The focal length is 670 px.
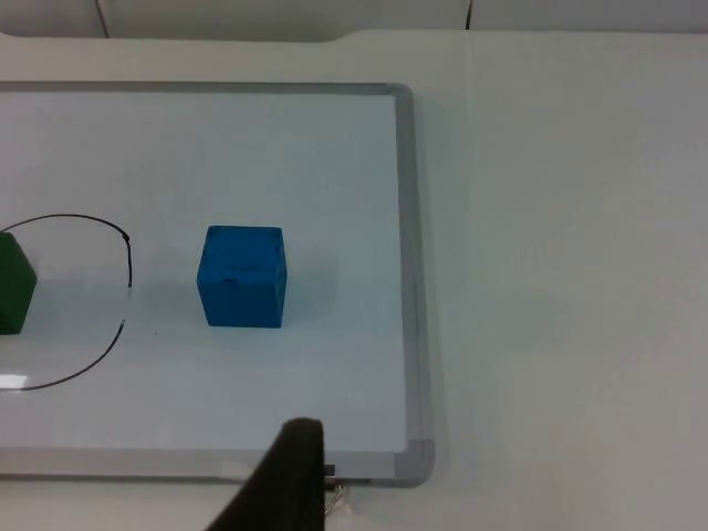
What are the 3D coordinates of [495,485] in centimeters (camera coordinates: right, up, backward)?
(8.2, -11.6, -39.1)

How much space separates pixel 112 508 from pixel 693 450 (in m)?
0.340

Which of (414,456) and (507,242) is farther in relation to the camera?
(507,242)

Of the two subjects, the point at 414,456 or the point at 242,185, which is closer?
the point at 414,456

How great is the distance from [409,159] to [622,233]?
7.03 inches

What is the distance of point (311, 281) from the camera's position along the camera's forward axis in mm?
485

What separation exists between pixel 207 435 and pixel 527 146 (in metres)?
0.363

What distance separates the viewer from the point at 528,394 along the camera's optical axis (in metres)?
0.429

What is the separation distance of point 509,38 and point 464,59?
2.48 inches

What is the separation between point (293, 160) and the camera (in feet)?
1.868

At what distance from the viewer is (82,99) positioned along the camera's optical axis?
628 mm

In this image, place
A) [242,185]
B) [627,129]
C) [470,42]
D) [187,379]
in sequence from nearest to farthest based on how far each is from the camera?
[187,379], [242,185], [627,129], [470,42]

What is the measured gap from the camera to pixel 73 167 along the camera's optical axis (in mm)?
568

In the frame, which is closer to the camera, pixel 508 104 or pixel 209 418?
pixel 209 418

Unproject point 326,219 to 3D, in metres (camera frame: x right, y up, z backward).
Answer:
(-0.020, 0.051, -0.524)

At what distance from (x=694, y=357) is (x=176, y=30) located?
0.613 meters

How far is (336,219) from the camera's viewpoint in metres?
0.524

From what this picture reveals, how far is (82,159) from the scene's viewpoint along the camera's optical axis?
574 millimetres

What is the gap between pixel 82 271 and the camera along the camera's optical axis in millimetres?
494

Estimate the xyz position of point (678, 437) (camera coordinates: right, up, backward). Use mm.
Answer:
(196, -92, -409)

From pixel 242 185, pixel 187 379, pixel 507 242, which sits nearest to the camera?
pixel 187 379

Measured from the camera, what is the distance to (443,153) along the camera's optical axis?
22.88 inches

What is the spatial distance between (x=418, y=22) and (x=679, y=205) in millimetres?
345
